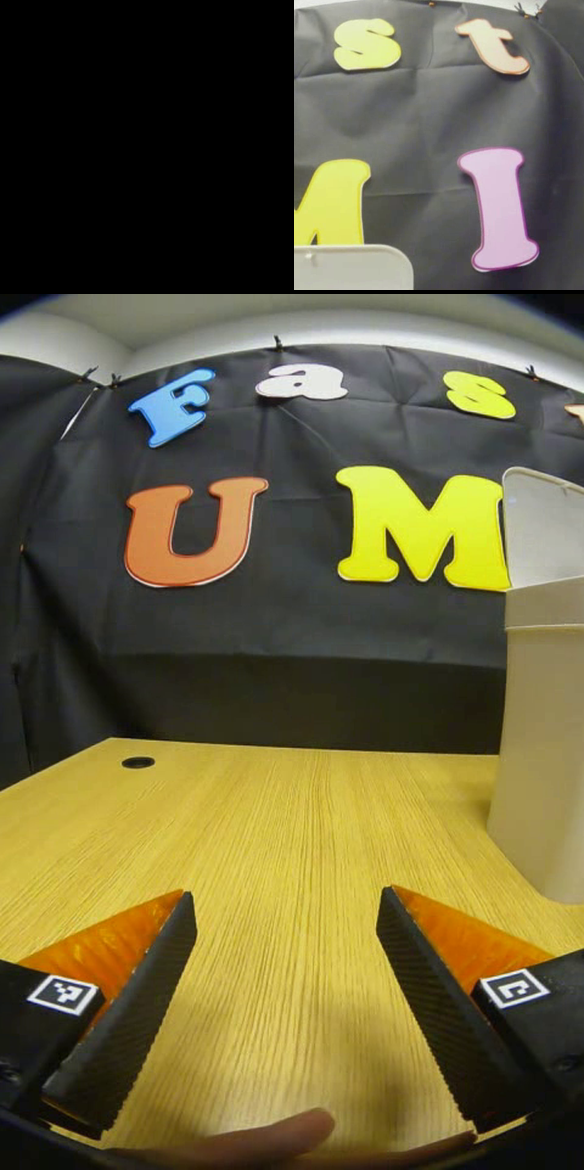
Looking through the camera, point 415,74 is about 69.9 centimetres away.
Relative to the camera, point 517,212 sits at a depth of 57.0 centimetres.
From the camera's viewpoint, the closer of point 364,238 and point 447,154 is point 364,238.
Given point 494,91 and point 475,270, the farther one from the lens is point 494,91.
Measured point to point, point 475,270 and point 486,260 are 3.3 centimetres apart.
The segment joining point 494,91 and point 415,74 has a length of 21.4 centimetres.
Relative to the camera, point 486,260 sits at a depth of 52.1 centimetres.
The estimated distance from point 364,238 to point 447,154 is 28.2 centimetres.
